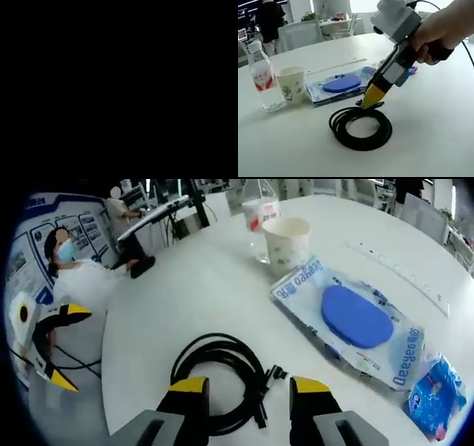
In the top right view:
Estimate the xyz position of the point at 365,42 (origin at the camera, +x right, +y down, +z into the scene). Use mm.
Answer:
(61, -281, 996)

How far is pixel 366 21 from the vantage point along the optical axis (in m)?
3.959

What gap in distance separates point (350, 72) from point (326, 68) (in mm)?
137

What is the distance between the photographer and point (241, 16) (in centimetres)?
262.9

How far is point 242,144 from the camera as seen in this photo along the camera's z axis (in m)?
0.272

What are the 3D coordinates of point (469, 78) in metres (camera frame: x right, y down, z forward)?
(0.387, -0.052, 0.476)

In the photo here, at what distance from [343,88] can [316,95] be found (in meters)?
0.070

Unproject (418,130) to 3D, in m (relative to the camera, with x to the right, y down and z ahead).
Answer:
(0.113, 0.072, 0.282)

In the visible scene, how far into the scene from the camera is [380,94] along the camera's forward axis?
28.2 cm

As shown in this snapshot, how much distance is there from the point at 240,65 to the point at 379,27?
115.17 inches

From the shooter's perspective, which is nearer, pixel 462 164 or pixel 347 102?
pixel 462 164

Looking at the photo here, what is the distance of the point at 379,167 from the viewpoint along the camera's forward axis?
218 millimetres

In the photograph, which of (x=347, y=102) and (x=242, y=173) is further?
(x=347, y=102)

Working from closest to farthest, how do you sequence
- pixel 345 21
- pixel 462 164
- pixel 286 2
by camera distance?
1. pixel 462 164
2. pixel 345 21
3. pixel 286 2

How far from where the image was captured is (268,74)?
1.126 ft

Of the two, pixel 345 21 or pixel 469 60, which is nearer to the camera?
pixel 469 60

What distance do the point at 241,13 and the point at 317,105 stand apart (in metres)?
3.552

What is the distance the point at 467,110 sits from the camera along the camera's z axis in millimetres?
323

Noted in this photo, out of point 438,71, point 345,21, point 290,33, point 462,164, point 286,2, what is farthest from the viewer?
point 286,2

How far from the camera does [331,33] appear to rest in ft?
12.372

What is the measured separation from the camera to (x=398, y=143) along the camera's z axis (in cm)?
25.9

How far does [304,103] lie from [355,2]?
4579 mm

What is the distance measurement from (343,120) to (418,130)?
141 mm
